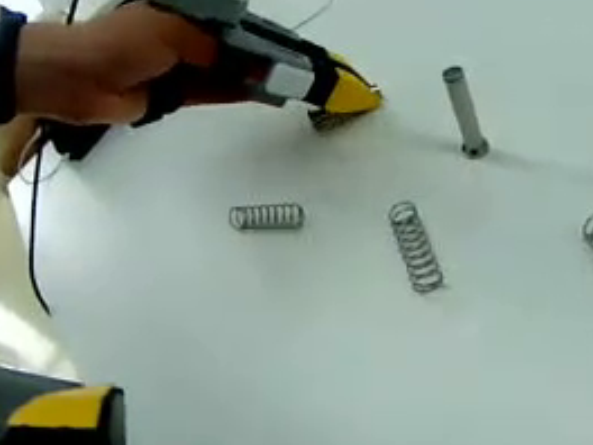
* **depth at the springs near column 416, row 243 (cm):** 24
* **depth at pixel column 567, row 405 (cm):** 15
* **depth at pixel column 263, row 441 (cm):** 21
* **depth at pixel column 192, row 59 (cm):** 26
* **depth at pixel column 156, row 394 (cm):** 26
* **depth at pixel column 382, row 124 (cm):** 32
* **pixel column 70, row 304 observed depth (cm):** 37
